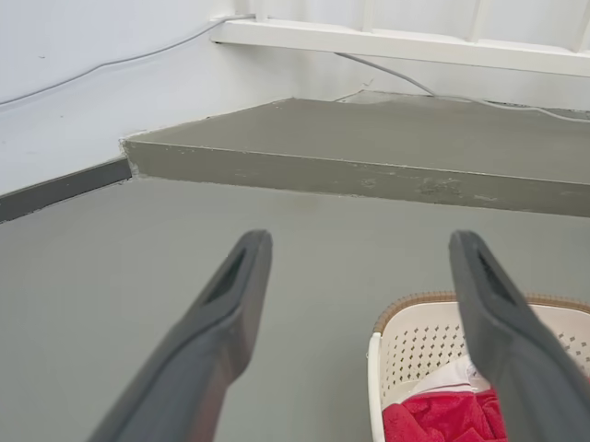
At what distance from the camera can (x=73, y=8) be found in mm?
686

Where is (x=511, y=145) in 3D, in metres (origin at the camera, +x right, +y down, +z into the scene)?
(0.433, -0.154, 0.859)

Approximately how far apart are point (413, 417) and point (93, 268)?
20.36 inches

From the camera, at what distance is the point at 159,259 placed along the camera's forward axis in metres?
0.73

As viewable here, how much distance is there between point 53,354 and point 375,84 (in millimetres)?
840

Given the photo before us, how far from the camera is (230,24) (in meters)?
0.81

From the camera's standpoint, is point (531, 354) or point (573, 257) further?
point (573, 257)

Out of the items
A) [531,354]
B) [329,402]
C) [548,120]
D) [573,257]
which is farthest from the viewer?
[548,120]

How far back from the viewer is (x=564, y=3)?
0.88 meters

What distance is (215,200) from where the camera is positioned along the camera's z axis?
0.84 meters

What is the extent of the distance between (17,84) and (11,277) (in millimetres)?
287

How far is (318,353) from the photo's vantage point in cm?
59.0

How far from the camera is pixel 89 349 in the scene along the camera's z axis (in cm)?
60.5

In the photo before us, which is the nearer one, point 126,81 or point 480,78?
point 126,81

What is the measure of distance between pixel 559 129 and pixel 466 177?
1.035ft

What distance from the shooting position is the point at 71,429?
0.52 m

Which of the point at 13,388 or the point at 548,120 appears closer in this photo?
the point at 13,388

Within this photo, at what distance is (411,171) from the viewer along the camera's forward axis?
0.79 m

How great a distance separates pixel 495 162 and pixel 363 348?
1.488 feet

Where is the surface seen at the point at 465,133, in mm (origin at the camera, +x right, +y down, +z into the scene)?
(348, -180, 888)

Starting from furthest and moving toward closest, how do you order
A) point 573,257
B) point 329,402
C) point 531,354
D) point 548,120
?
point 548,120 → point 573,257 → point 329,402 → point 531,354

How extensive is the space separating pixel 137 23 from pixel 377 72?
20.85 inches

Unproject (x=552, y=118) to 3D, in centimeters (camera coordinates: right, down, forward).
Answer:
(58.0, -23.4, 95.3)
